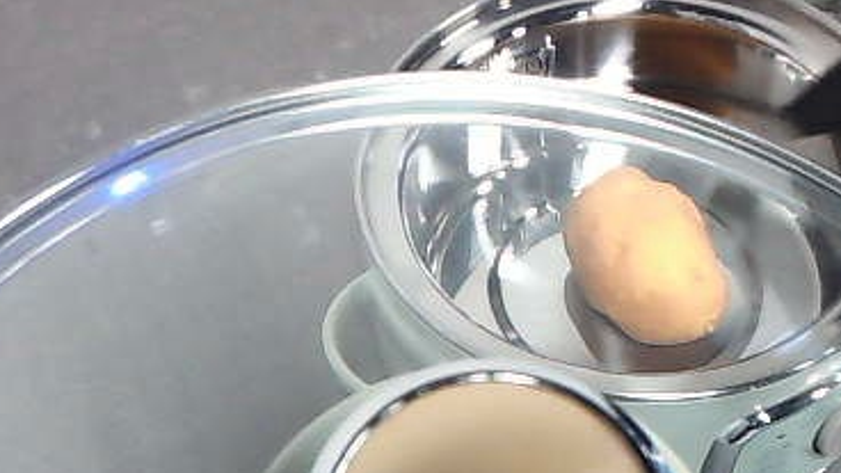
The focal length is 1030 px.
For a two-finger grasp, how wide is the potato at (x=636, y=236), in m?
0.060
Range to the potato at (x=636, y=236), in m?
0.452
